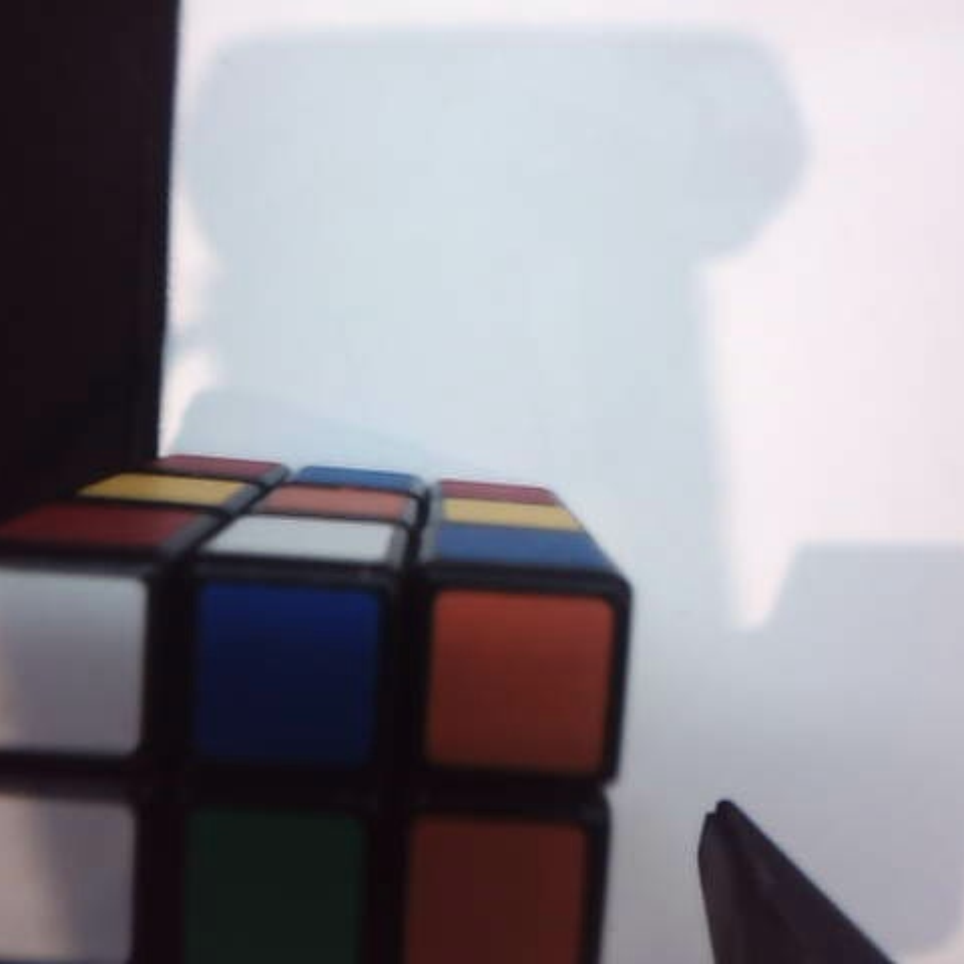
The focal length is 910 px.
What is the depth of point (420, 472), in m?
0.134
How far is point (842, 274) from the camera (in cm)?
13.1
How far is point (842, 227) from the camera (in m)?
0.130
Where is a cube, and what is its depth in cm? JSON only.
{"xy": [296, 593], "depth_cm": 7.7}
